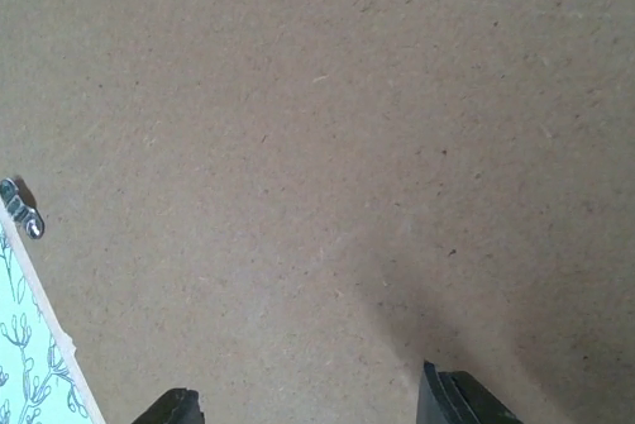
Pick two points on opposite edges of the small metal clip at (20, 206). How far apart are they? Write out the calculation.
Real size ≈ 2.3 cm
Edge pixels: (7, 179), (37, 239)
Size in the image = sqrt((37 - 7)^2 + (239 - 179)^2) = 67 px
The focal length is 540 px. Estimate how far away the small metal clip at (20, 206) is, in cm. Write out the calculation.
Depth = focal length * real size / size in the image = 540 * 2.3 / 67 = 18.5 cm
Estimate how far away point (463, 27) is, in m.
0.120
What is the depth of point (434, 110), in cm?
12.3
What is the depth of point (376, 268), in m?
0.129
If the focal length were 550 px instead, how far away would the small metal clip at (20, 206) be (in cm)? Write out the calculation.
Depth = focal length * real size / size in the image = 550 * 2.3 / 67 = 18.9 cm
